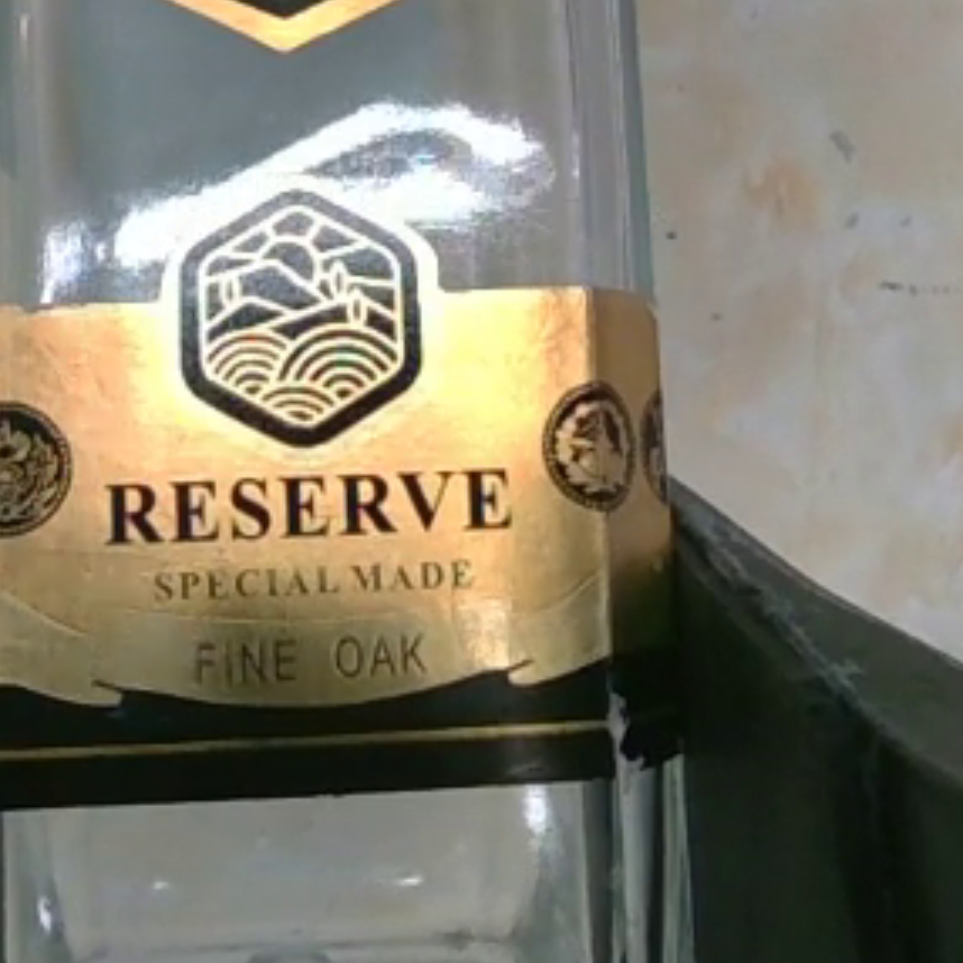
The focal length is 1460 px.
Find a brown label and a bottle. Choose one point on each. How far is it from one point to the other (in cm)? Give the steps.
Brown label: at (281, 493), depth ≈ 10.8 cm
Bottle: at (281, 708), depth ≈ 10.6 cm
Offset across the image ≈ 1.5 cm
Depth offset = 10.8 − 10.6 = 0.2 cm
Distance = √(offset across the image² + depth offset²) = √(1.5² + 0.2²) = 1.5 cm
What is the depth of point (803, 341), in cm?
25.0
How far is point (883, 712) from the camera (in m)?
0.085
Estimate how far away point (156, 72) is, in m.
0.112
